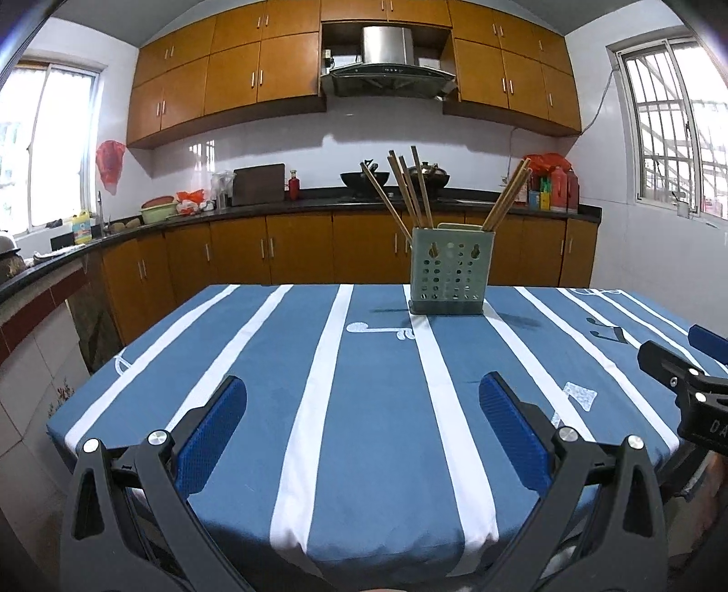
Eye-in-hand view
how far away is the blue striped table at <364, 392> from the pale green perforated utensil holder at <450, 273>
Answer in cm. 24.9 centimetres
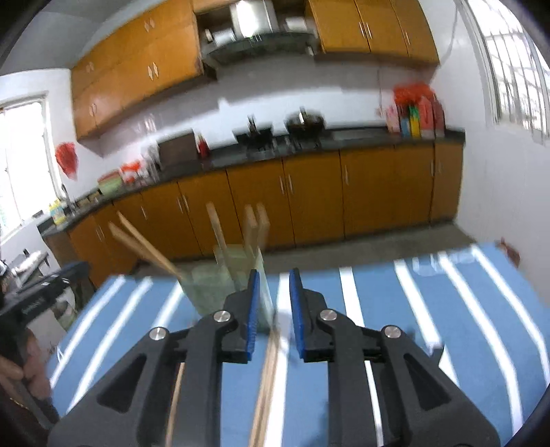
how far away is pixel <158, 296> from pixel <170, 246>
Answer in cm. 133.9 centimetres
